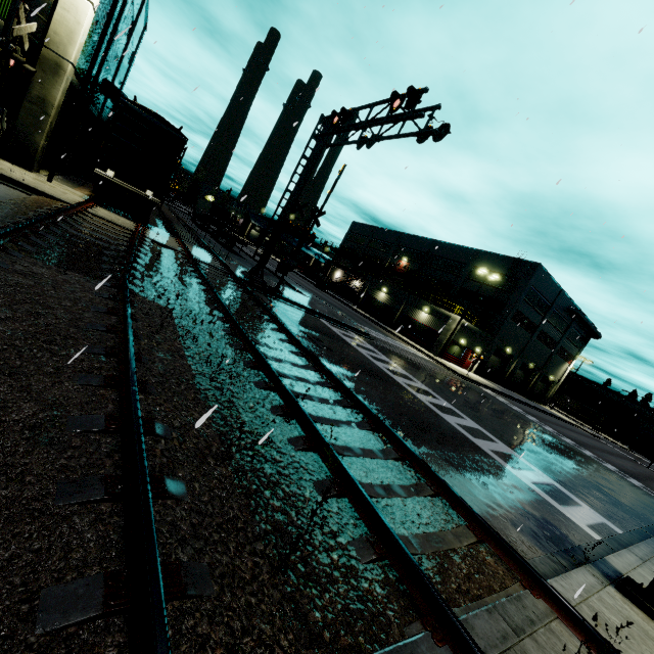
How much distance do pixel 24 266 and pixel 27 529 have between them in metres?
5.53

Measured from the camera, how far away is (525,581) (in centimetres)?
400

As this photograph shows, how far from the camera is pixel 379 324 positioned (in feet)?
127

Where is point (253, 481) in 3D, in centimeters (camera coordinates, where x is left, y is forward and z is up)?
(80, 356, -169)

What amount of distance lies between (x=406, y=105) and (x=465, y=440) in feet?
35.2

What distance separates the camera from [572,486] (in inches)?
449

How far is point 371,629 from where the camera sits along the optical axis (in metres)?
2.56

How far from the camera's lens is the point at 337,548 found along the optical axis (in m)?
3.16

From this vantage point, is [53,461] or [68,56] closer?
[53,461]

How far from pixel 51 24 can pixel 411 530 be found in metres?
21.2

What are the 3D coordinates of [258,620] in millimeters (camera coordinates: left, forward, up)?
(475, 2252, -2023)

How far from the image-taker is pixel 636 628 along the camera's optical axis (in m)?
4.34

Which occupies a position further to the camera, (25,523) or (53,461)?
(53,461)

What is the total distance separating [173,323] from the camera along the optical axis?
273 inches

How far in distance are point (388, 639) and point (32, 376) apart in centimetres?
403

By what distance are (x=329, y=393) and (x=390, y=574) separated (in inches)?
167

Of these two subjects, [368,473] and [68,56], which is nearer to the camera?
[368,473]

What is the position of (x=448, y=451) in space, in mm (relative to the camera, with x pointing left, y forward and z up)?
(-3049, 8234, -3126)

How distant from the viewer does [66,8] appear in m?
13.2

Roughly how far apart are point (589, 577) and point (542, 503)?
344 cm

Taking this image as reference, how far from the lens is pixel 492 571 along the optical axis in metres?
4.04

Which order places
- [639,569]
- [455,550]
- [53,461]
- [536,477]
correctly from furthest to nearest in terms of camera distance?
[536,477], [639,569], [455,550], [53,461]

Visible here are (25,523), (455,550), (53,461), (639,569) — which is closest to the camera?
(25,523)
